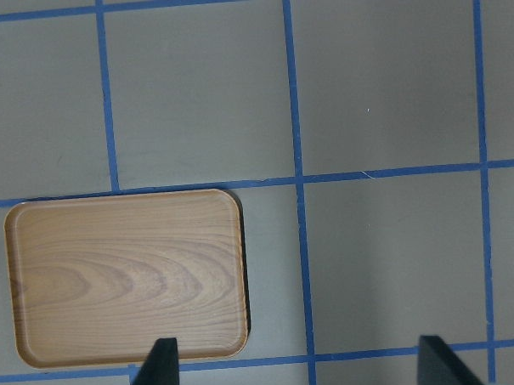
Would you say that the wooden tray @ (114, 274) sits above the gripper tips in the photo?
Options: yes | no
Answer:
yes
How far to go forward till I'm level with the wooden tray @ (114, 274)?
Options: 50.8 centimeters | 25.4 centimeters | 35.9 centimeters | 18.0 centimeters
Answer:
35.9 centimeters
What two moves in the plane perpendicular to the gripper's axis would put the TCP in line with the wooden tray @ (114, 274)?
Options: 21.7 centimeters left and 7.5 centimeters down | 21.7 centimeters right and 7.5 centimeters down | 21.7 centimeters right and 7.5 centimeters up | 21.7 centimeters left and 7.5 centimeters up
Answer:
21.7 centimeters left and 7.5 centimeters down
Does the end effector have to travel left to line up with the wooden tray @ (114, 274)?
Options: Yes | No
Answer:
Yes
